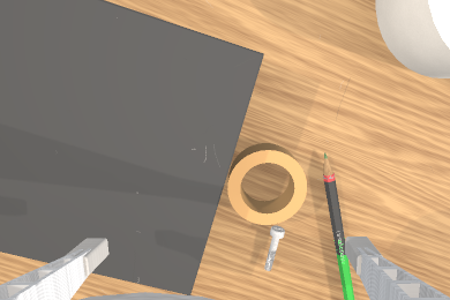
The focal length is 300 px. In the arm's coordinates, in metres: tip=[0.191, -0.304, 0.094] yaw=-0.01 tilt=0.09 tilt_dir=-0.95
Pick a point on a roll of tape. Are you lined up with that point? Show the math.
Roll of tape: at (272, 207)
Where the gripper would land: (231, 191)
Error right in the picture ≈ 0.026 m
Error up in the picture ≈ -0.007 m
Picture right, in the arm's axes = (cos(yaw), sin(yaw)) = (cos(-0.01), sin(-0.01)) = (1.000, -0.010)
Picture up, in the arm's axes = (-sin(yaw), cos(yaw)) = (0.010, 1.000)
Move = error right × picture right + error up × picture up = 0.026 × (1.000, -0.010) + (-0.007) × (0.010, 1.000) = (0.026, -0.007) m
New position = tip + move = (0.191, -0.304) + (0.026, -0.007) = (0.217, -0.311) m
Distance to move = √(0.026² + (-0.007)²) = 0.027 m
Lined up (within 0.02 m)? 0.027 ≥ 0.02, so no
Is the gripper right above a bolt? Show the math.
Bolt: at (274, 245)
Where the gripper would land: (231, 191)
Error right in the picture ≈ 0.027 m
Error up in the picture ≈ -0.037 m
Picture right, in the arm's axes = (cos(yaw), sin(yaw)) = (cos(-0.01), sin(-0.01)) = (1.000, -0.010)
Picture up, in the arm's axes = (-sin(yaw), cos(yaw)) = (0.010, 1.000)
Move = error right × picture right + error up × picture up = 0.027 × (1.000, -0.010) + (-0.037) × (0.010, 1.000) = (0.027, -0.037) m
New position = tip + move = (0.191, -0.304) + (0.027, -0.037) = (0.218, -0.341) m
Distance to move = √(0.027² + (-0.037)²) = 0.046 m
Lined up (within 0.02 m)? 0.046 ≥ 0.02, so no
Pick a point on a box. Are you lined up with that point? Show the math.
Box: at (91, 126)
Where the gripper would land: (231, 191)
Error right in the picture ≈ -0.064 m
Error up in the picture ≈ 0.049 m
Picture right, in the arm's axes = (cos(yaw), sin(yaw)) = (cos(-0.01), sin(-0.01)) = (1.000, -0.010)
Picture up, in the arm's axes = (-sin(yaw), cos(yaw)) = (0.010, 1.000)
Move = error right × picture right + error up × picture up = -0.064 × (1.000, -0.010) + 0.049 × (0.010, 1.000) = (-0.064, 0.050) m
New position = tip + move = (0.191, -0.304) + (-0.064, 0.050) = (0.127, -0.254) m
Distance to move = √((-0.064)² + 0.050²) = 0.081 m
Lined up (within 0.02 m)? 0.081 ≥ 0.02, so no
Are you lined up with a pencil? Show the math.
Pencil: at (339, 249)
Where the gripper would land: (231, 191)
Error right in the picture ≈ 0.072 m
Error up in the picture ≈ -0.041 m
Picture right, in the arm's axes = (cos(yaw), sin(yaw)) = (cos(-0.01), sin(-0.01)) = (1.000, -0.010)
Picture up, in the arm's axes = (-sin(yaw), cos(yaw)) = (0.010, 1.000)
Move = error right × picture right + error up × picture up = 0.072 × (1.000, -0.010) + (-0.041) × (0.010, 1.000) = (0.072, -0.042) m
New position = tip + move = (0.191, -0.304) + (0.072, -0.042) = (0.263, -0.346) m
Distance to move = √(0.072² + (-0.042)²) = 0.083 m
Lined up (within 0.02 m)? 0.083 ≥ 0.02, so no
